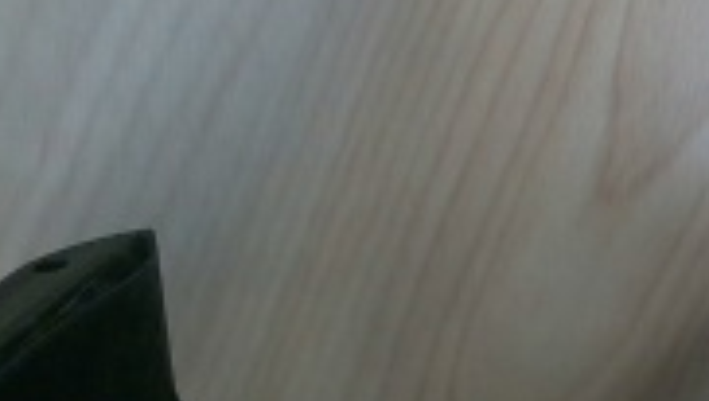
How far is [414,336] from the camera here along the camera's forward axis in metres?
0.124

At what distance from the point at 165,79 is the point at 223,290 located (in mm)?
32

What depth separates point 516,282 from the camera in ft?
0.392

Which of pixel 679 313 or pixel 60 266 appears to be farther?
pixel 679 313

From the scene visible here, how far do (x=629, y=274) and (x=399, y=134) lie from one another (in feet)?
0.126

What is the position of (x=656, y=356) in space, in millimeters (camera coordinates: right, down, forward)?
(44, 23, 116)

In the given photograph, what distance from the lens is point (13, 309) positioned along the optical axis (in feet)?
0.252

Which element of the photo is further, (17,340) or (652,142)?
(652,142)

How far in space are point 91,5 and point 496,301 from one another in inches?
2.82

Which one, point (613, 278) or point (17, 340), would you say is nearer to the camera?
point (17, 340)

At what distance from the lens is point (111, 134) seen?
131 mm

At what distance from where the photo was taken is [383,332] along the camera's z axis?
0.125 metres

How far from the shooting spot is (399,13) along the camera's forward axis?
118mm

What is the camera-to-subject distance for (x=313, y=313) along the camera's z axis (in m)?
0.127

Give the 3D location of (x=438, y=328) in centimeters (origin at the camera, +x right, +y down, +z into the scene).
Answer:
(1.3, 1.9, 12.3)

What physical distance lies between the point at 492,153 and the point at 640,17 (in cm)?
2.7

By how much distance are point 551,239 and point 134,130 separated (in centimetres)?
6.2

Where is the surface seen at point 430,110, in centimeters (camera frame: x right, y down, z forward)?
(1.1, -1.3, 11.9)

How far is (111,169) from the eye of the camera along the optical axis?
0.432 feet

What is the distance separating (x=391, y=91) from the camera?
0.120 metres

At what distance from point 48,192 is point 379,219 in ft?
0.165
